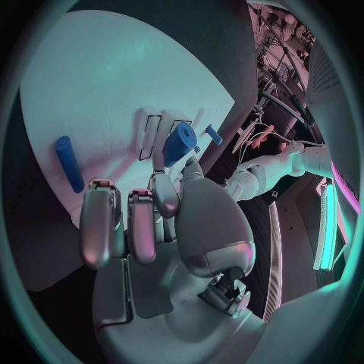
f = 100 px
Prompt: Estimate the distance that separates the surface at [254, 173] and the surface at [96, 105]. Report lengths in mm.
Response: 417

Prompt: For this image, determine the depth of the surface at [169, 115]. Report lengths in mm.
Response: 116

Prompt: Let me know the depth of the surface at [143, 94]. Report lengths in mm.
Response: 86

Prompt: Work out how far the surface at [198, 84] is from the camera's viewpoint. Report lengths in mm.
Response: 124

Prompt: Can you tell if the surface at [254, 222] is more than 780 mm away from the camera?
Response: yes

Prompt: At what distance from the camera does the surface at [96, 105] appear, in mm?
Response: 60

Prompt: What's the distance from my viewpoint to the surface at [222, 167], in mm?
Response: 1755

